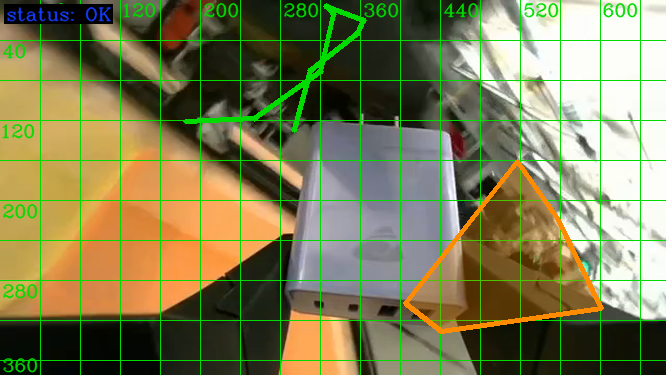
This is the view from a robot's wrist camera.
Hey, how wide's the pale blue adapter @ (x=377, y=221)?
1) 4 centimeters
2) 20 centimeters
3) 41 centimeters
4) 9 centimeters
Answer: 1
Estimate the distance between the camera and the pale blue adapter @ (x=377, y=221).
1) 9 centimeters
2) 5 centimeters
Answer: 1
